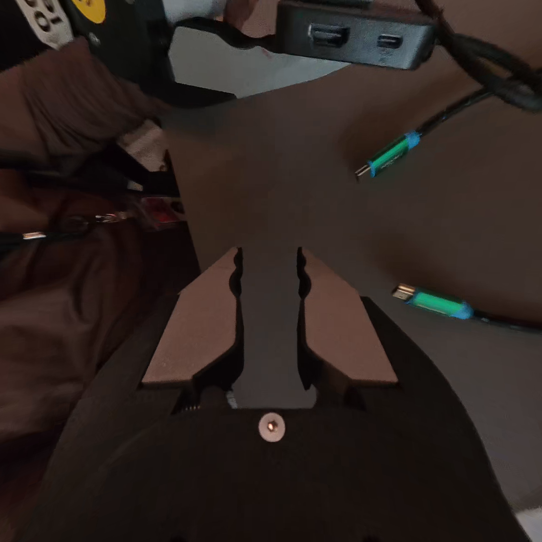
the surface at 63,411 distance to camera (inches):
10.0
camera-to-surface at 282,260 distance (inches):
7.6
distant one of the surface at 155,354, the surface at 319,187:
surface at 319,187
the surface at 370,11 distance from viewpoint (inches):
3.4
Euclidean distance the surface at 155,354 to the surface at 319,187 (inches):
6.5
